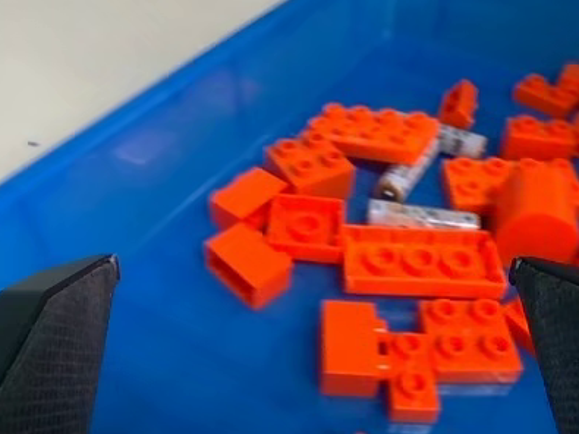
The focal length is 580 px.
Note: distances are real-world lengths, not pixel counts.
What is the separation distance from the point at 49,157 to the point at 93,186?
0.020 meters

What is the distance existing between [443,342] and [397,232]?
0.172ft

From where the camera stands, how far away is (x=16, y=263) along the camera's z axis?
0.194 m

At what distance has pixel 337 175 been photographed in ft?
0.854

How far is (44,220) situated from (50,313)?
13.8 centimetres

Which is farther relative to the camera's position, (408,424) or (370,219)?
(370,219)

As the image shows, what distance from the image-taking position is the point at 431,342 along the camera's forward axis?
0.203 metres

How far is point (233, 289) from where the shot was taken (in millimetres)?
226

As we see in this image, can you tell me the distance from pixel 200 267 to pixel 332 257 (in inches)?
2.15

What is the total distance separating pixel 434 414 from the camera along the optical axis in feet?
0.614

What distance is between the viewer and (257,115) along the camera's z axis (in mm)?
289

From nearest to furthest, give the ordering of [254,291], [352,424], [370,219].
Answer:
[352,424], [254,291], [370,219]

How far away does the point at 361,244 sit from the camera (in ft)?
0.776

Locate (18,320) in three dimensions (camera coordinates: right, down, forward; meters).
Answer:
(-0.034, 0.013, 0.069)

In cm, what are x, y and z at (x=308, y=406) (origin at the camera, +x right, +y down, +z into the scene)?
(0.6, 6.5, 19.5)

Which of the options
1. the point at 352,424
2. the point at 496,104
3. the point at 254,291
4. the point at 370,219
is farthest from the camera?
the point at 496,104

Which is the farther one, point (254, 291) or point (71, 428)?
point (254, 291)

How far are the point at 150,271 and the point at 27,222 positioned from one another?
0.059m

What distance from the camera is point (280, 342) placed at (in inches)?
8.39

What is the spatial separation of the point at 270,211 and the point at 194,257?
39 mm

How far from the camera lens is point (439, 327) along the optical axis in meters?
0.208

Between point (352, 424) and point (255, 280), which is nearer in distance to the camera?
point (352, 424)

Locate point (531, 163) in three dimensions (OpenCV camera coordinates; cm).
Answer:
(11.2, -2.5, 27.3)
